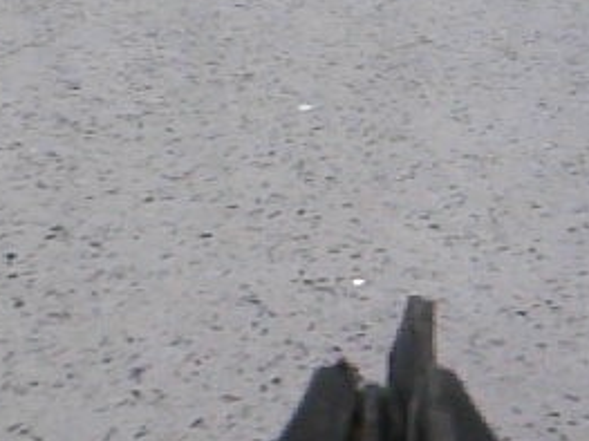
**Question:** I want to know how far the point at (366,245) is from the camera. Report lengths in inches. Digits only.
**Answer:** 10.2

**Question:** Which one is deeper in the image, the point at (70,130) or the point at (269,343)?
**Answer:** point at (70,130)

**Question:** What's the range from the camera to the point at (348,213) in inches? Digits only.
**Answer:** 10.6

**Question:** Tell me which of the point at (561,433) and the point at (274,122) sits nearer to the lens.
**Answer:** point at (561,433)

**Question:** Could you estimate how far the point at (1,381) is from the camera in inches? Digits only.
**Answer:** 8.5

**Question:** Any idea how far the point at (348,213) is from the point at (1,381) in inches? Digits only.
**Answer:** 3.6

